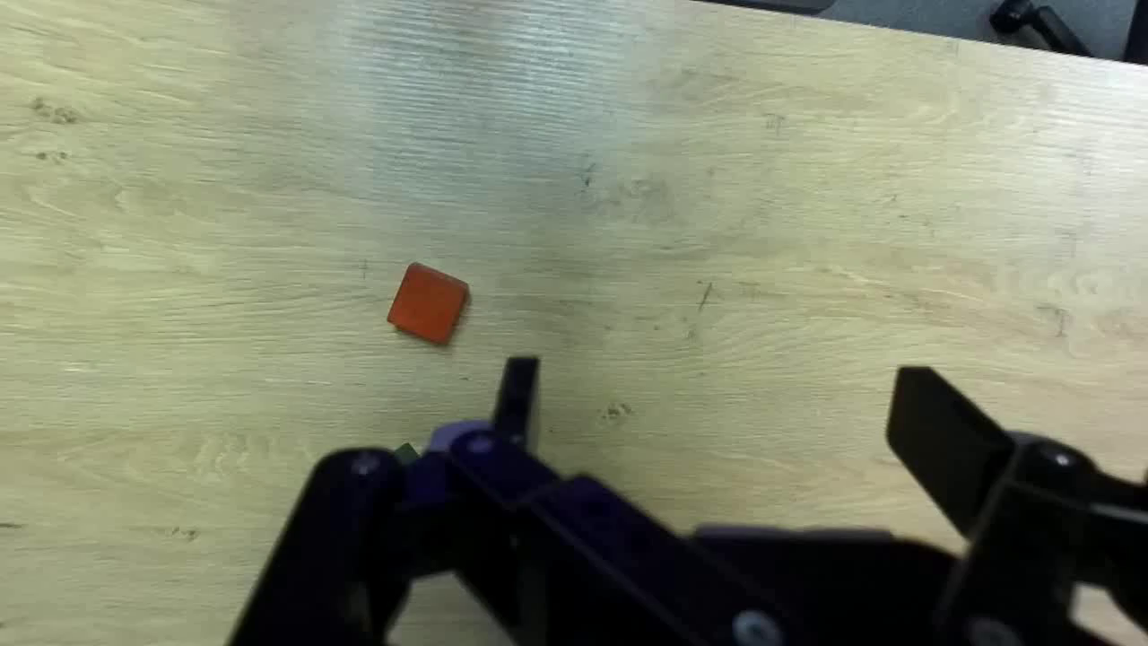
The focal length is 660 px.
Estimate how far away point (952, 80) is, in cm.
48.5
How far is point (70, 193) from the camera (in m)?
0.409
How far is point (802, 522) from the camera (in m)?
0.514
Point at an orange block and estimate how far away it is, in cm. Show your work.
Pixel: (428, 303)
Edge pixels: (416, 334), (441, 272)
Apparent span = √((441 - 416)² + (334 - 272)²) = 67 px
Real span ≈ 4.5 cm
Depth = focal length × real span / apparent span = 660 × 4.5 / 67 = 44.3 cm
